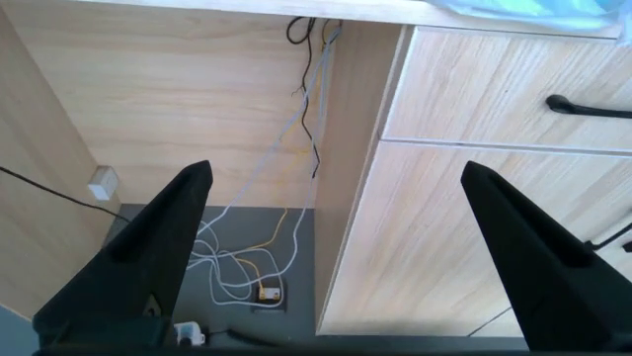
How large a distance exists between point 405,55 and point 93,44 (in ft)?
2.52

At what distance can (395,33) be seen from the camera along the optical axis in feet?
1.06

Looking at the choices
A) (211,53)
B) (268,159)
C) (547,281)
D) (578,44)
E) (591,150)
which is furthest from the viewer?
(268,159)

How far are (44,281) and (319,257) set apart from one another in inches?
29.39

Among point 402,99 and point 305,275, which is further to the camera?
point 305,275

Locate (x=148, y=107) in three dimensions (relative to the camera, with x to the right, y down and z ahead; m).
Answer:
(-0.459, -0.218, 0.882)

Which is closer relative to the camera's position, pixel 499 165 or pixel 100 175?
pixel 499 165

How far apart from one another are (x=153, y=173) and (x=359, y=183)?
879 millimetres

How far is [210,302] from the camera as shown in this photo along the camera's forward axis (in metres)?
1.04

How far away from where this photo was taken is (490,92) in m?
0.33

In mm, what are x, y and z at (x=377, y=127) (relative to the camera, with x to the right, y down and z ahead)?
(70, -70, 379)

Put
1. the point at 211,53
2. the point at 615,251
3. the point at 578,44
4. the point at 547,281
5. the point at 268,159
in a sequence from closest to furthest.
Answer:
the point at 547,281 < the point at 578,44 < the point at 615,251 < the point at 211,53 < the point at 268,159

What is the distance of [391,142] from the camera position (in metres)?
0.37

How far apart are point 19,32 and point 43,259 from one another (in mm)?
555

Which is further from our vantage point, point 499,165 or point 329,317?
point 329,317

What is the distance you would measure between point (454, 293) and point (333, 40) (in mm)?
628

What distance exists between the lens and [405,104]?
1.119 ft

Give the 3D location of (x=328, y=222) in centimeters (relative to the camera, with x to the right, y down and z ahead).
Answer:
(2.6, 8.5, 77.4)

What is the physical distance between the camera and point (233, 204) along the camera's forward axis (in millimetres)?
1226

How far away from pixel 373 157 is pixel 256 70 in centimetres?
53.8

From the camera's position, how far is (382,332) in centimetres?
95.6

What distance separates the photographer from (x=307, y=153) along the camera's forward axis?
40.79 inches

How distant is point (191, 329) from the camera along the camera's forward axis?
917 millimetres
